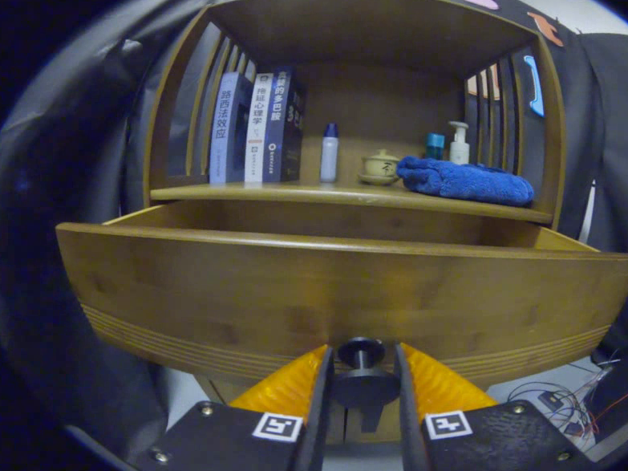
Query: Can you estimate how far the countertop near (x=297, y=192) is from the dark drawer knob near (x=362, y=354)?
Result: Roughly 7.8 inches
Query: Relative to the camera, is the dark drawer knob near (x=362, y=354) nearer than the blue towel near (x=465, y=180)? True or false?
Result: True
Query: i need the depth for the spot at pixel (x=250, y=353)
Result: Roughly 6.0 inches
